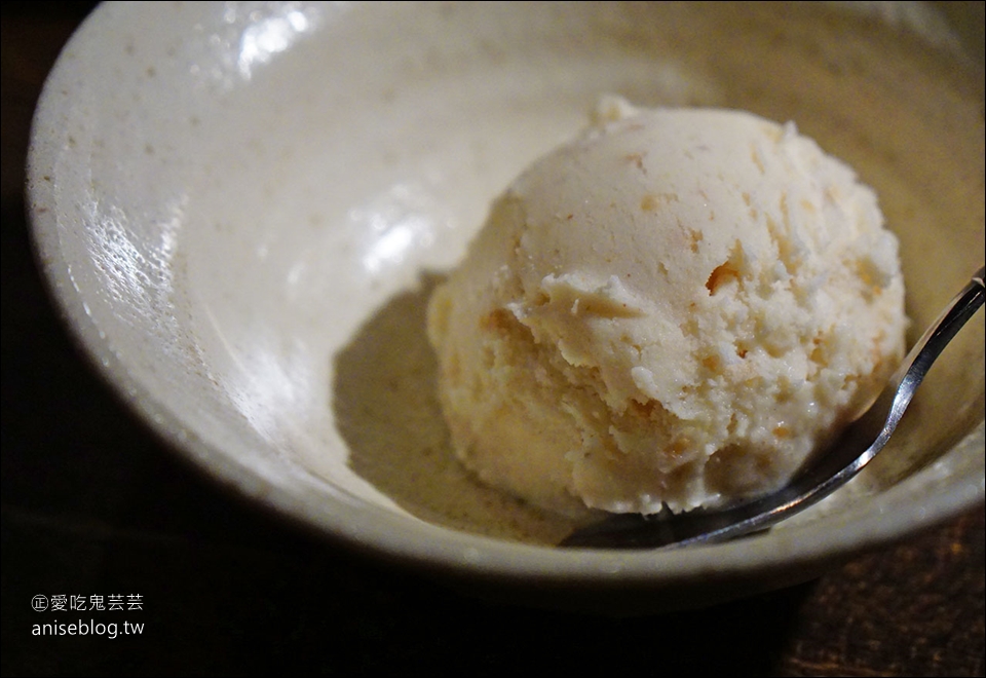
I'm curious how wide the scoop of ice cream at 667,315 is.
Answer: Around 5.5 cm across.
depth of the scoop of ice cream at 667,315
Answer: Roughly 12.9 cm.
